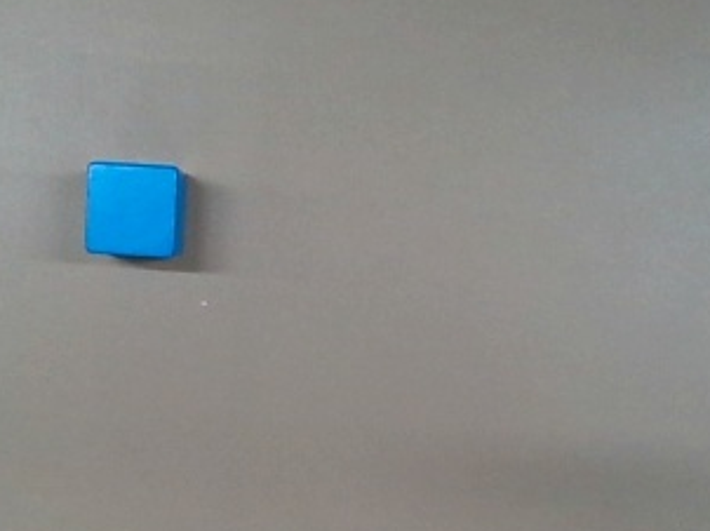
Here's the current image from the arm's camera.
Let's figure out how wide the blue block @ [137, 200] is. Give it in centimetres. Tell me briefly.
Roughly 5.2 centimeters.
Estimate the distance between the camera and the blue block @ [137, 200]. Give it in centimetres. Tell me briefly.
Close to 49.6 centimeters.
